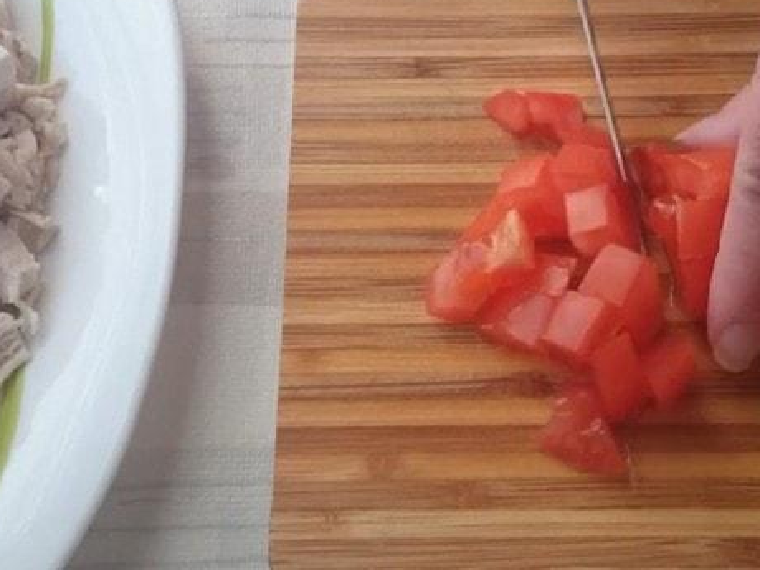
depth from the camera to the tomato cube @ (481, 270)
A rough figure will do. It's about 50 centimetres away.
